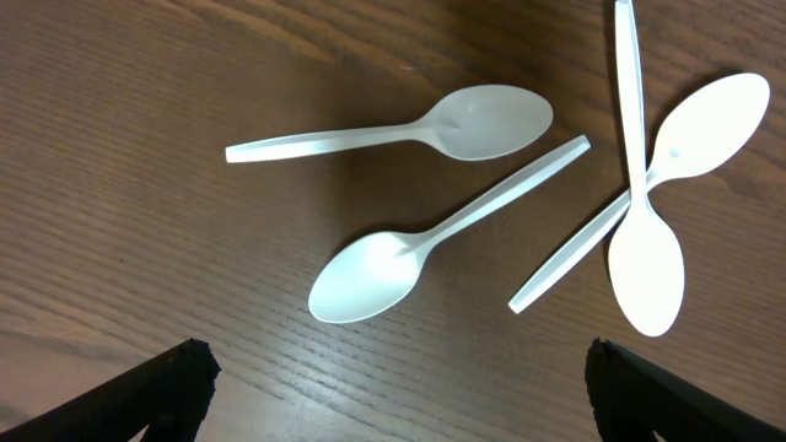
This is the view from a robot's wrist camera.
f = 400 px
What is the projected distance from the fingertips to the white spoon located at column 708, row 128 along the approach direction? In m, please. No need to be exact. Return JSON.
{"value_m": 0.13}
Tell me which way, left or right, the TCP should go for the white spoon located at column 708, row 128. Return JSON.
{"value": "right"}
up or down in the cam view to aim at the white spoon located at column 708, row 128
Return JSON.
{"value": "up"}
